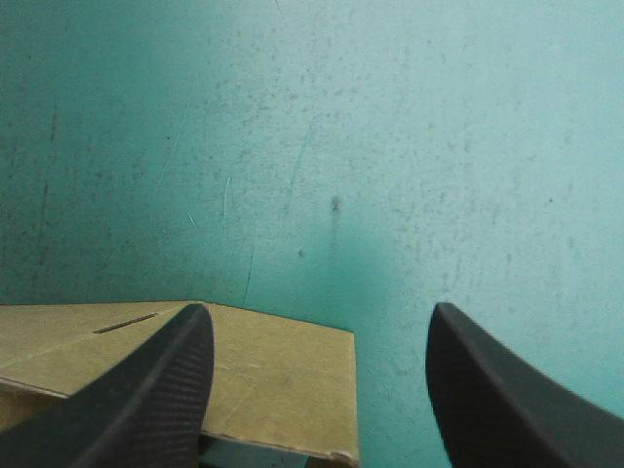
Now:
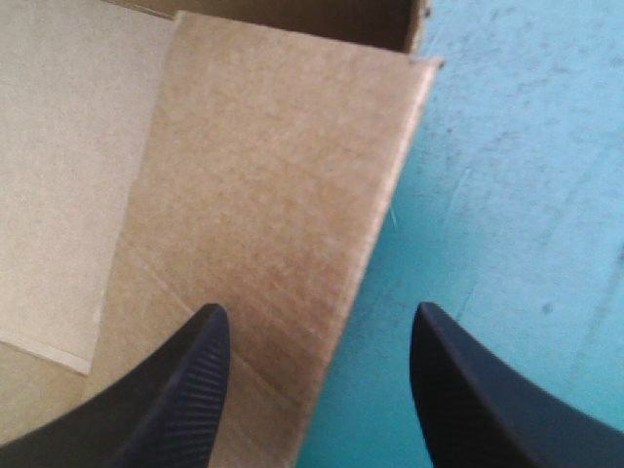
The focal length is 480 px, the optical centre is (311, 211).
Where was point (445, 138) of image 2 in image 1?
[211, 162]
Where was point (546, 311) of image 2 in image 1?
[302, 255]
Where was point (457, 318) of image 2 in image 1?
[250, 275]
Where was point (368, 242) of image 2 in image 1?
moved
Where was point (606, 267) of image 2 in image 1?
[327, 217]
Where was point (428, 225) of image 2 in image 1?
[215, 219]
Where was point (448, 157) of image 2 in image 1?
[215, 173]
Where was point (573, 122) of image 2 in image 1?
[281, 135]
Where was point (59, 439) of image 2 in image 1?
on the gripper
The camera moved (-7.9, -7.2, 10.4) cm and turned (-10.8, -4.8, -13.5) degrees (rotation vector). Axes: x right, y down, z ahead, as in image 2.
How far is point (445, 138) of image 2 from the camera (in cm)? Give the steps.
In image 1: (211, 162)
Lens distortion: small
With the camera's turn undone = (211, 162) rotated by (10.8, 4.8, 13.5) degrees = (274, 51)
Disparity in x = 274 − 445 = -171 px
Pixels from centre = 274 − 311 = -37 px
Depth = (focal length × move right − pixels from centre × move ahead) ÷ disparity = (480 × (-7.9) − (-37) × 10.4) ÷ (-171) = (-3792 − (-384.8)) ÷ (-171) = -3407.2 ÷ (-171) = 19.9 cm
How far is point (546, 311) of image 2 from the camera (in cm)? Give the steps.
In image 1: (302, 255)
Lens distortion: small
With the camera's turn undone = (302, 255) rotated by (10.8, 4.8, 13.5) degrees = (343, 166)
Disparity in x = 343 − 546 = -203 px
Pixels from centre = 343 − 311 = 32 px
Depth = (focal length × move right − pixels from centre × move ahead) ÷ disparity = (480 × (-7.9) − 32 × 10.4) ÷ (-203) = (-3792 − 332.8) ÷ (-203) = -4124.8 ÷ (-203) = 20.3 cm
